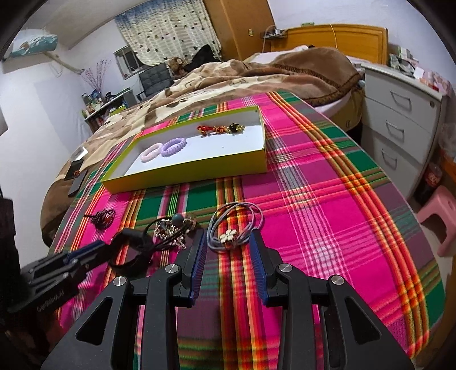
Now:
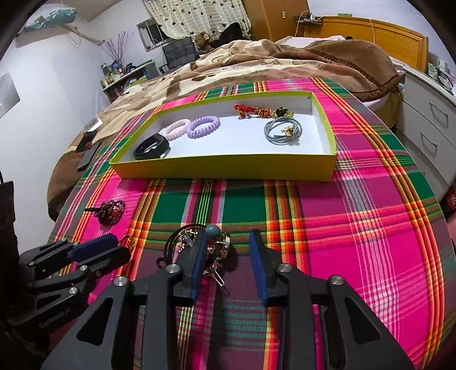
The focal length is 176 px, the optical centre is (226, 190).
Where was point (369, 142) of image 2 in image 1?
[308, 136]
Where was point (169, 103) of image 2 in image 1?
[147, 130]
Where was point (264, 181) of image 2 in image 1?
[216, 179]
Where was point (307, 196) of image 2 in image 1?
[248, 184]
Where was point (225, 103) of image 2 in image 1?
[191, 125]
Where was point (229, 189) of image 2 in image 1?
[191, 189]
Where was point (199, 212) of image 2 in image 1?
[170, 207]
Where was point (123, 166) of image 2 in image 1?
[112, 181]
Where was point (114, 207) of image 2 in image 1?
[107, 214]
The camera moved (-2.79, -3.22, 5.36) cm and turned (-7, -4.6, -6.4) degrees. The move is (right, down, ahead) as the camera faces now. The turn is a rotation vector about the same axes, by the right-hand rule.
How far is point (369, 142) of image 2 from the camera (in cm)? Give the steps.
In image 1: (308, 136)
Lens distortion: too large to triangulate
Depth ≈ 16.1 cm
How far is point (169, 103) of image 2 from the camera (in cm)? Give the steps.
In image 1: (147, 130)
Lens distortion: too large to triangulate
Depth ≈ 42.5 cm
